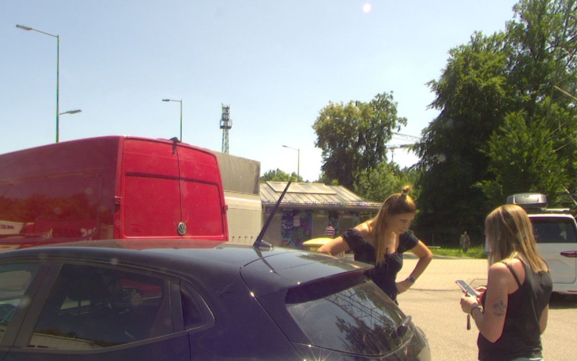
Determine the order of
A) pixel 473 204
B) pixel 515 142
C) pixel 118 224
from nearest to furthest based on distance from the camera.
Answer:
1. pixel 118 224
2. pixel 515 142
3. pixel 473 204

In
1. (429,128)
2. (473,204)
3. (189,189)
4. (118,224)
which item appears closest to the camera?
(118,224)

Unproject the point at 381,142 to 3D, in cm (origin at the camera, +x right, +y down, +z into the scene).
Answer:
(1285, -494, 6848)

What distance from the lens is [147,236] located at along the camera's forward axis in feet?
16.5

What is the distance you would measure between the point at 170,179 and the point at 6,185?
235 cm

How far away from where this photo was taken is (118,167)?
193 inches

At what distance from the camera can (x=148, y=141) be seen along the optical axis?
525 cm

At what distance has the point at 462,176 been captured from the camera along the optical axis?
49.7 m

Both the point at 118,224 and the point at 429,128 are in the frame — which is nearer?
the point at 118,224

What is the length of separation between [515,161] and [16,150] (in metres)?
32.3

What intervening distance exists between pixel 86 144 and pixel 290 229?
24.5 metres

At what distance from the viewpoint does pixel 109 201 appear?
4826mm

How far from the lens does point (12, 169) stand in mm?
6020

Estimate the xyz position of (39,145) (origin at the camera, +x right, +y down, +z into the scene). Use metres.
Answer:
(-2.98, -0.40, 5.64)

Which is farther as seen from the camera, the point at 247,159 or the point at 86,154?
the point at 247,159

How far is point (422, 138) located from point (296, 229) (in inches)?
1167

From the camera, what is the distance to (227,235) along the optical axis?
20.2 feet

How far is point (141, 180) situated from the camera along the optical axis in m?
5.08

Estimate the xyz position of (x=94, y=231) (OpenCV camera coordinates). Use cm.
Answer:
(-204, 51, 490)

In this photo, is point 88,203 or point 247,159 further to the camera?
point 247,159

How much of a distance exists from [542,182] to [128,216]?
3246 centimetres

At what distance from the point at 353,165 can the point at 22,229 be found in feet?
202

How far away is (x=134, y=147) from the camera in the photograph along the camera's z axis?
200 inches
